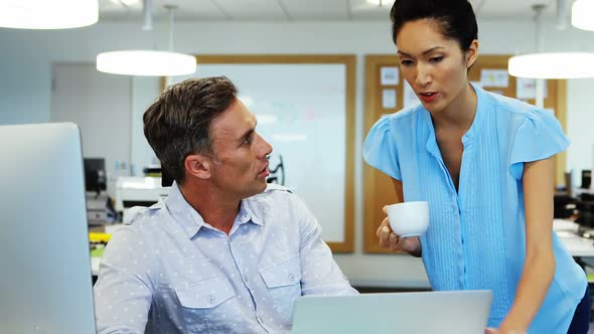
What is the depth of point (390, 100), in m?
6.238
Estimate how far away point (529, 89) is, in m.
6.156
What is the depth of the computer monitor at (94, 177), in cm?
516.0
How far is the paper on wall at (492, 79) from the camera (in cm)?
618.0
